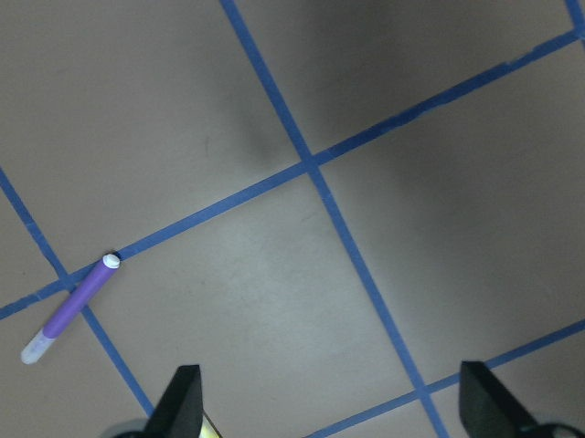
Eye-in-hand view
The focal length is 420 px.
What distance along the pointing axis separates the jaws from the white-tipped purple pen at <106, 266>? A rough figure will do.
20 cm
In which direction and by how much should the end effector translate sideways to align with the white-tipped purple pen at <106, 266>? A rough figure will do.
17 cm left
